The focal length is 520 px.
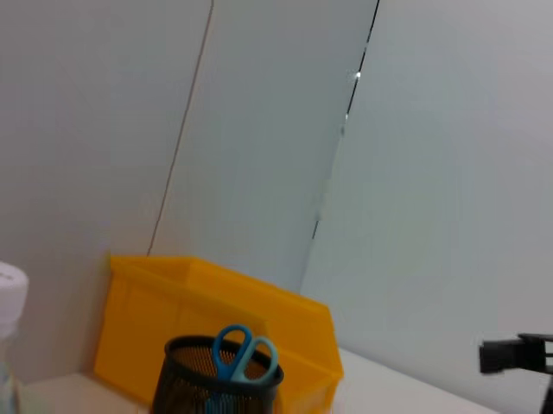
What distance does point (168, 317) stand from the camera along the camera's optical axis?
47.2 cm

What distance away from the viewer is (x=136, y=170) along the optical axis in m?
0.517

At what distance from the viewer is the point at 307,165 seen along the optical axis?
832 millimetres

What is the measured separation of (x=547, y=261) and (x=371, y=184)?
0.927ft

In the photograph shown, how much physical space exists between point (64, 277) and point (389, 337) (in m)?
0.551

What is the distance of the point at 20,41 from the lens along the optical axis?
1.269ft

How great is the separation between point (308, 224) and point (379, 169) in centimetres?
15.1

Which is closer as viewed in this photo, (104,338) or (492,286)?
(104,338)

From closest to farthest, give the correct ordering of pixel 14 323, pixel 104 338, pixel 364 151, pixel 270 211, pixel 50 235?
pixel 14 323 → pixel 50 235 → pixel 104 338 → pixel 270 211 → pixel 364 151

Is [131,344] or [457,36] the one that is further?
[457,36]

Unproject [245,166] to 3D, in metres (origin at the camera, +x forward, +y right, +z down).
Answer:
(0.683, -0.032, -0.055)

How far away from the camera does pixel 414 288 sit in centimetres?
83.6

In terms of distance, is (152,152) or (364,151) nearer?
(152,152)

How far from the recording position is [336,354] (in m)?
0.532

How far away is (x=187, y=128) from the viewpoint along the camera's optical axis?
1.860ft

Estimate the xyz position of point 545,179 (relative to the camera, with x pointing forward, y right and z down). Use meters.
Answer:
(0.760, 0.393, -0.042)

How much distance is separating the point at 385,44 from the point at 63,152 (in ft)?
2.053

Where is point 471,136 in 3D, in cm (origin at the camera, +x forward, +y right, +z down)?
(81.4, 30.8, -11.2)

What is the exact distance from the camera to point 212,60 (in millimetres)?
574

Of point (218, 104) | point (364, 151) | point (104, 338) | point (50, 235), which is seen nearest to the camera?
point (50, 235)

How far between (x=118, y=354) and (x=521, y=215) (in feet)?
1.934

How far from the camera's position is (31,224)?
1.415 ft

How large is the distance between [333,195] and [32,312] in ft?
1.862
